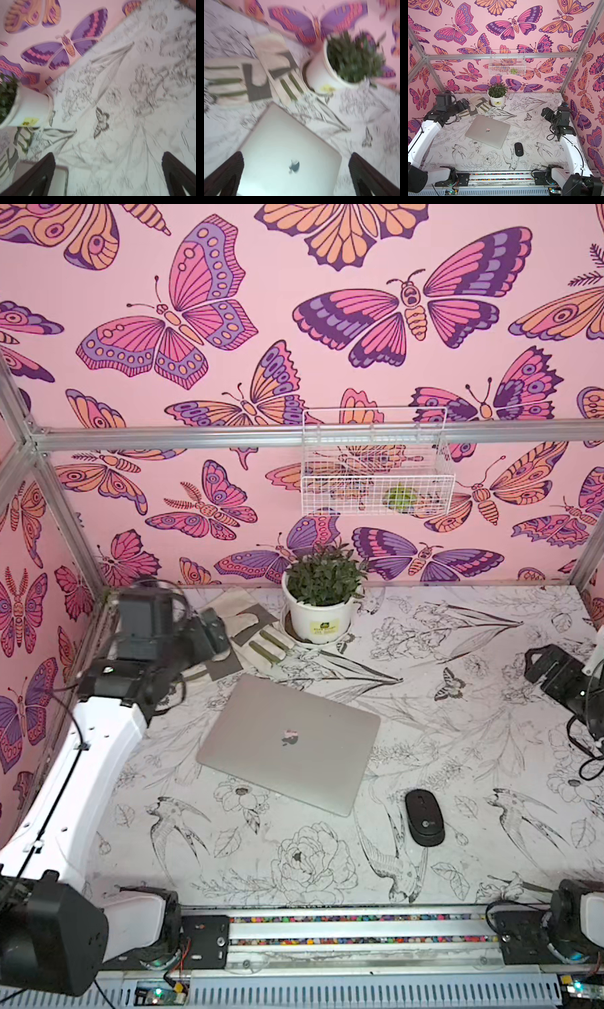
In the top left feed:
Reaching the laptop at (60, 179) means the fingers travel 15.1 cm to the left, 28.5 cm down and 13.6 cm forward.
